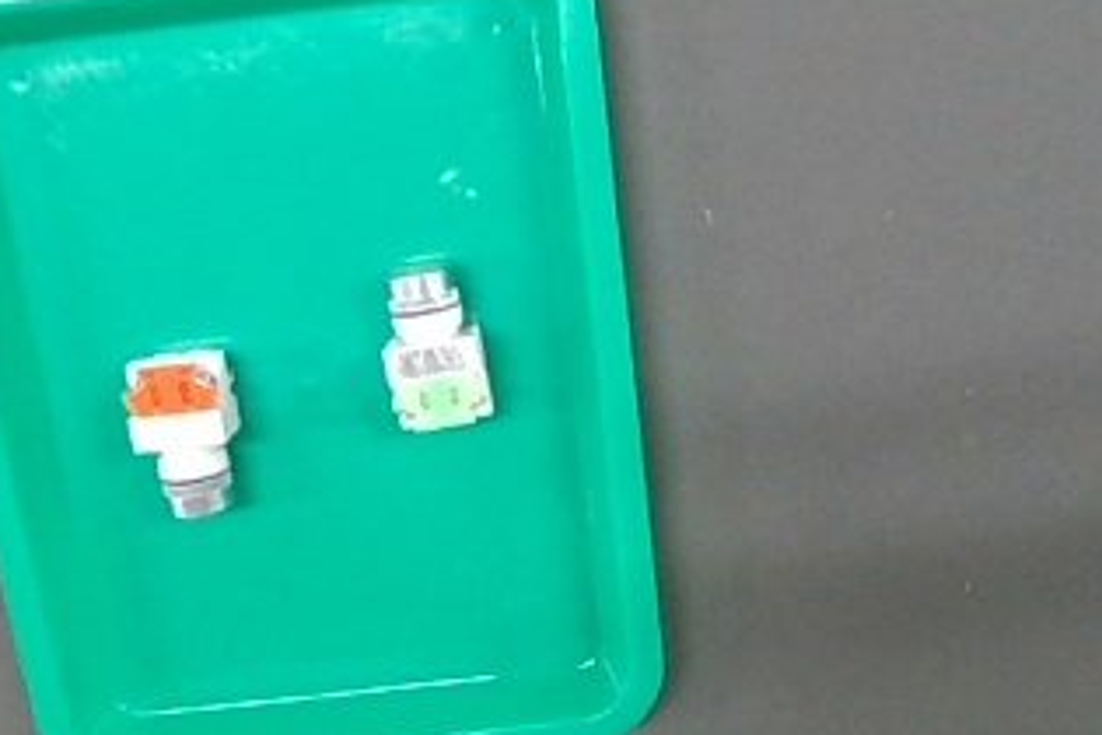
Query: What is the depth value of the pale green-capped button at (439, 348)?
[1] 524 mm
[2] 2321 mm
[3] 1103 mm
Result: [1]
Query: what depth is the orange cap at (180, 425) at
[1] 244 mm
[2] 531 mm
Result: [2]
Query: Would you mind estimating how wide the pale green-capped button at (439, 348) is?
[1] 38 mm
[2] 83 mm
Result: [1]
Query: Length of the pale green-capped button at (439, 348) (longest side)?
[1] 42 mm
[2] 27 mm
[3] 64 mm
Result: [3]
